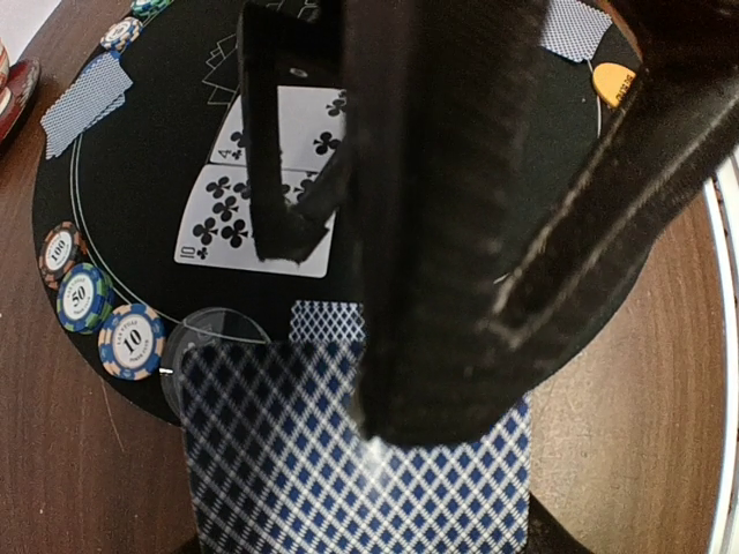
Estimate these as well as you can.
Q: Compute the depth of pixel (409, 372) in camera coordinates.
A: 1.3 inches
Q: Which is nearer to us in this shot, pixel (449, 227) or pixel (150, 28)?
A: pixel (449, 227)
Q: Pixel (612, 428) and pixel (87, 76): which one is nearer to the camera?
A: pixel (612, 428)
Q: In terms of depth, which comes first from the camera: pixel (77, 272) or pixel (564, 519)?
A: pixel (564, 519)
